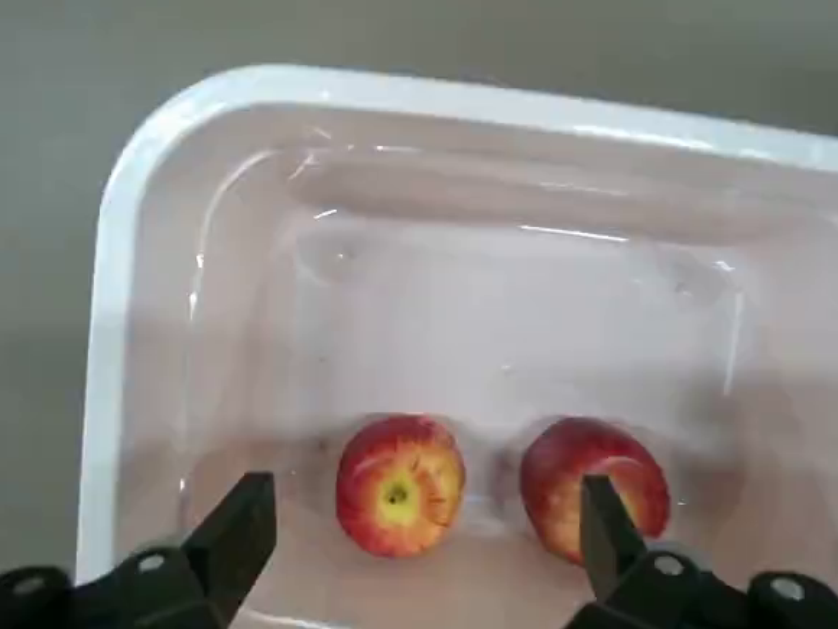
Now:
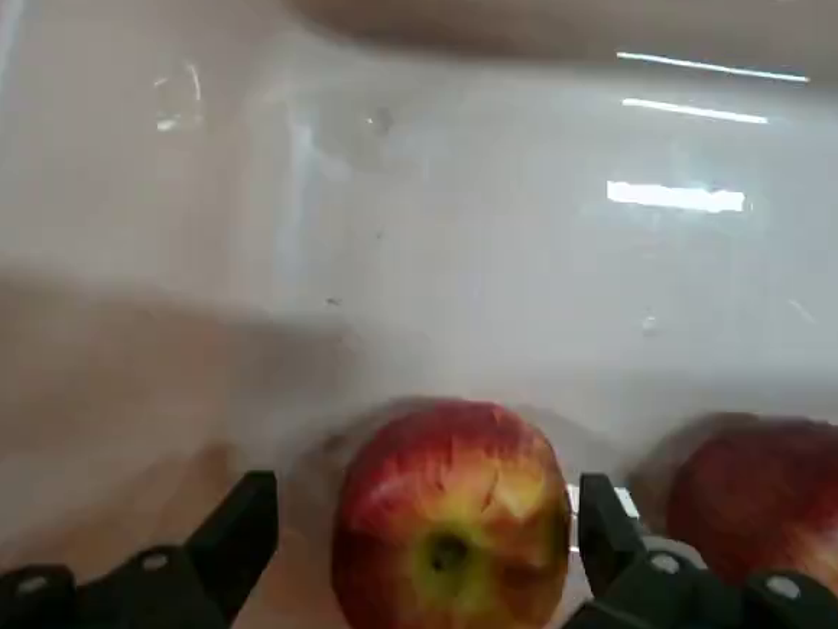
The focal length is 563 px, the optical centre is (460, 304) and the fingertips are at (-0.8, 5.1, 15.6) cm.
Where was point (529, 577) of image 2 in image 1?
[439, 503]
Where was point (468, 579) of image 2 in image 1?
[409, 506]
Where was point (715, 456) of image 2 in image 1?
[541, 441]
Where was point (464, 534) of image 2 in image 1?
[405, 484]
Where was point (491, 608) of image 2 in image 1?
[421, 520]
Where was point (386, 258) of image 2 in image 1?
[355, 330]
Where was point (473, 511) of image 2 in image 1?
[408, 472]
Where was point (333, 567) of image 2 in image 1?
[337, 509]
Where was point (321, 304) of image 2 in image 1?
[317, 357]
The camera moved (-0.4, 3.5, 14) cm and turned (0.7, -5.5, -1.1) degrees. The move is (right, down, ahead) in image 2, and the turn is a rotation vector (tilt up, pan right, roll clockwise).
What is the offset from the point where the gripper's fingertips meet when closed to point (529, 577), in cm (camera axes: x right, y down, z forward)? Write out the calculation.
Same point in image 1: (439, 503)
Lens distortion: small
Corrected for the turn = (439, 503) rotated by (-0.7, 5.5, 1.1) degrees = (489, 511)
Parallax in y = 511 - 577 = -66 px
Pixels from centre = 511 - 304 = 207 px
Depth = (focal length × move down - pixels from centre × move ahead) / parallax = (563 × 3.5 - 207 × 14) / (-66) = (1970.5 - 2898) / (-66) = -927.5 / (-66) = 14.1 cm
Right of the camera = (x - centre x) × depth / focal length = (529 - 460) × 14.1 / 563 = 1.7 cm
Down from the camera = (y - centre y) × depth / focal length = (577 - 304) × 14.1 / 563 = 6.8 cm
Offset = (right, down, depth) - fingertips = (1.7, 6.8, 14.1) - (-0.8, 5.1, 15.6) = (2.5, 1.7, -1.5) cm
If I closed now, would that point be between the fingertips? maybe
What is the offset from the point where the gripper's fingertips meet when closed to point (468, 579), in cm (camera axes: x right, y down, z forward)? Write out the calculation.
Same point in image 1: (409, 506)
Lens distortion: small
Corrected for the turn = (409, 506) rotated by (-0.7, 5.5, 1.1) degrees = (459, 512)
Parallax in y = 512 - 579 = -67 px
Pixels from centre = 512 - 304 = 208 px
Depth = (focal length × move down - pixels from centre × move ahead) / parallax = (563 × 3.5 - 208 × 14) / (-67) = (1970.5 - 2912) / (-67) = -941.5 / (-67) = 14.1 cm
Right of the camera = (x - centre x) × depth / focal length = (468 - 460) × 14.1 / 563 = 0.2 cm
Down from the camera = (y - centre y) × depth / focal length = (579 - 304) × 14.1 / 563 = 6.9 cm
Offset = (right, down, depth) - fingertips = (0.2, 6.9, 14.1) - (-0.8, 5.1, 15.6) = (1.0, 1.8, -1.5) cm
If I closed now, would that point be between the fingertips? maybe
